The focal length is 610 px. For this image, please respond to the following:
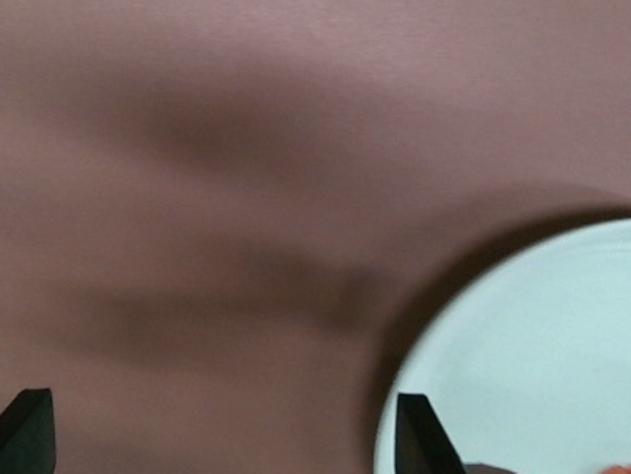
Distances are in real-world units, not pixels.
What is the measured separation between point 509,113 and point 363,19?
0.07 metres

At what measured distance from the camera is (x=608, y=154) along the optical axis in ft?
0.80

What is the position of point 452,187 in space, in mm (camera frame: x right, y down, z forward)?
(54, -20, 243)

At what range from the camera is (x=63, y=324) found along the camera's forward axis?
247mm

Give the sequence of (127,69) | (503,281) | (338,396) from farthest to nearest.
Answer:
(338,396) > (503,281) > (127,69)

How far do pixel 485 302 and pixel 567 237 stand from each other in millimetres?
39

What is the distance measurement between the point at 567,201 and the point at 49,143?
0.672ft

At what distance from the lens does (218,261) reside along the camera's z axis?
0.802 feet

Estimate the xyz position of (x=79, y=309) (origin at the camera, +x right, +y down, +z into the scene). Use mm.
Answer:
(-97, 30, 246)

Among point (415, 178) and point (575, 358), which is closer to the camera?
point (415, 178)

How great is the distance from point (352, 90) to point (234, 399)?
5.44 inches

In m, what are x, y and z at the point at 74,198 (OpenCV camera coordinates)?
(-0.095, -0.015, 0.232)

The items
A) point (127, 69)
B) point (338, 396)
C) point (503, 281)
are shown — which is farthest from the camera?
point (338, 396)

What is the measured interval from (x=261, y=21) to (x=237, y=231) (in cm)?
8.2

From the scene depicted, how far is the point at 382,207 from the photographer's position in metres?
0.24

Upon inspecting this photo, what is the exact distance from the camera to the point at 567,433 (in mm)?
276

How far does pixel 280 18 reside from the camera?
0.22 meters

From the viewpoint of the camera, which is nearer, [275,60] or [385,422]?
[275,60]

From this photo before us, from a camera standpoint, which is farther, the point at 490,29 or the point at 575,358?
the point at 575,358

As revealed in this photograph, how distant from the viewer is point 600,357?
0.27 m

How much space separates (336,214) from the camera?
0.24m

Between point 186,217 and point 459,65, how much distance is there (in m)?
0.12

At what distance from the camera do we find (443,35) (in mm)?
226
